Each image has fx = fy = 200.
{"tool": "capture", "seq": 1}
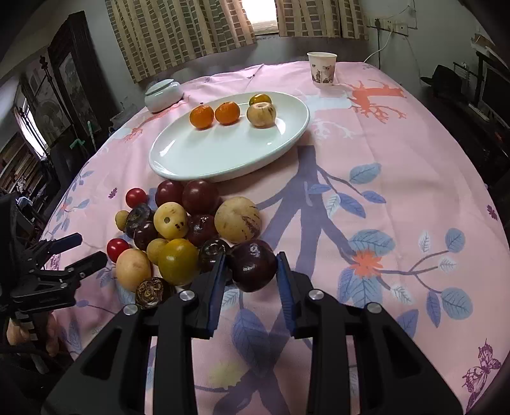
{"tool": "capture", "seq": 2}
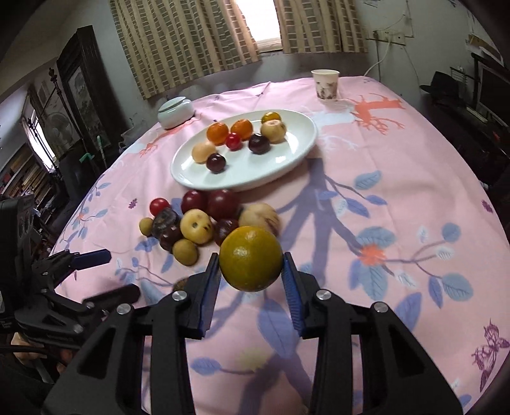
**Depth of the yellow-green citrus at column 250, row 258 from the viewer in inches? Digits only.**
4.1

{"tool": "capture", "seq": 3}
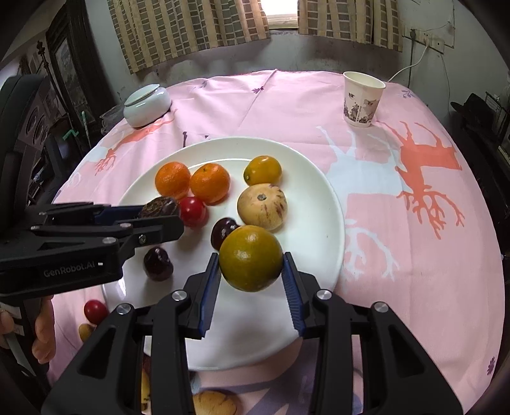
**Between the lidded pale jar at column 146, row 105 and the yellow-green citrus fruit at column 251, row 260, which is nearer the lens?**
yellow-green citrus fruit

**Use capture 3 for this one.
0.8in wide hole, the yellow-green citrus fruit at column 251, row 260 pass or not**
No

